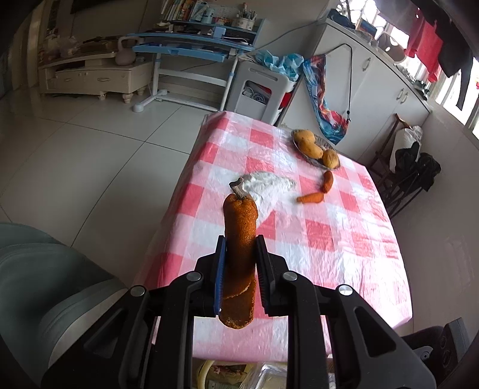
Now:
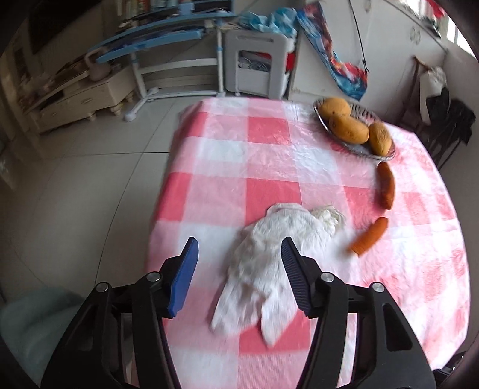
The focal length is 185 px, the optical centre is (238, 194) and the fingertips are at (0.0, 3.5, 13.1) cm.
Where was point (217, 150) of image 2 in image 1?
[232, 140]
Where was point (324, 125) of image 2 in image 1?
[295, 144]
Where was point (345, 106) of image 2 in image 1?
[311, 136]
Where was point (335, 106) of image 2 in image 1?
[305, 134]
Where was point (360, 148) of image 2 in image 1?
[315, 161]
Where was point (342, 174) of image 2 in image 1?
[299, 170]
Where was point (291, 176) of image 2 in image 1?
[270, 163]
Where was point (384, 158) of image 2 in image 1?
[329, 169]
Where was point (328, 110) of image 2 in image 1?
[299, 136]
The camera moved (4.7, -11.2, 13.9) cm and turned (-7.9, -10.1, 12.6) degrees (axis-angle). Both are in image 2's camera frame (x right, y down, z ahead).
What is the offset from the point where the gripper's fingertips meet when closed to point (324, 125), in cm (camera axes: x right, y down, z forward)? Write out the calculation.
In image 1: (295, 144)
Lens distortion: too large to triangulate
Depth by eye ≈ 22.8 cm
Right of the camera ≈ 12.2 cm
Down from the camera ≈ -9.8 cm
Offset = (right, down, depth) - fingertips = (12.2, -9.8, 22.8) - (0.0, 3.5, 13.1) = (12.2, -13.3, 9.7) cm
Between the fingers? no
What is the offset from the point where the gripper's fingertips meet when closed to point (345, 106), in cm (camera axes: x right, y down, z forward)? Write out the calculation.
In image 1: (311, 136)
Lens distortion: too large to triangulate
Depth by eye ≈ 23.4 cm
Right of the camera ≈ 17.1 cm
Down from the camera ≈ -14.0 cm
Offset = (right, down, depth) - fingertips = (17.1, -14.0, 23.4) - (0.0, 3.5, 13.1) = (17.1, -17.5, 10.3) cm
Between the fingers? no
